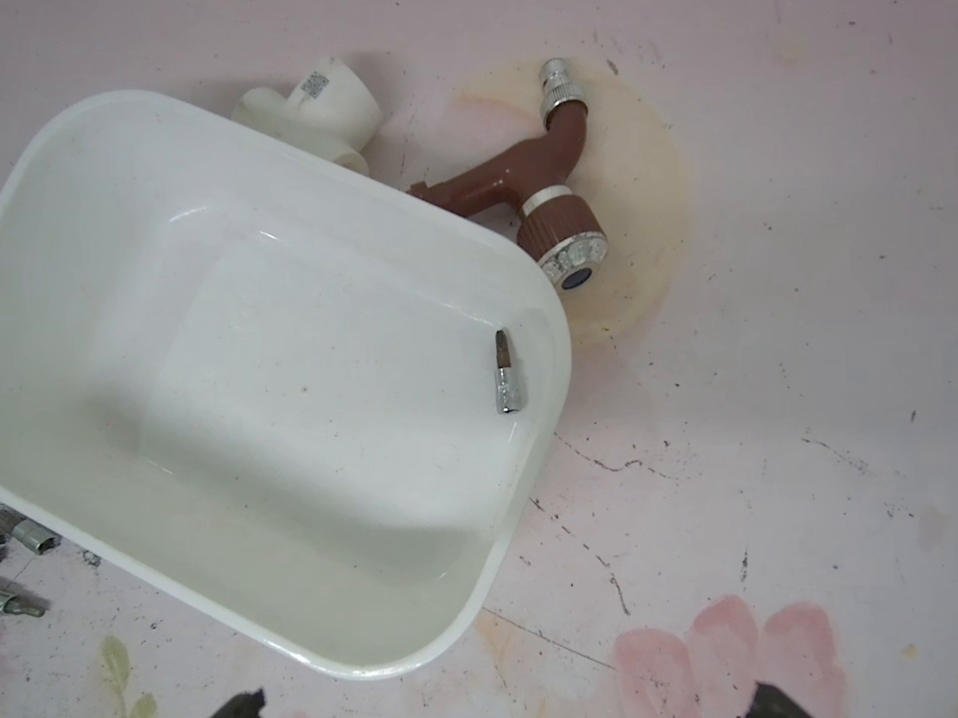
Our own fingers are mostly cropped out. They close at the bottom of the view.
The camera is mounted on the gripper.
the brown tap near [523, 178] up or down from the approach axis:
up
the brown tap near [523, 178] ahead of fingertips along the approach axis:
20 centimetres
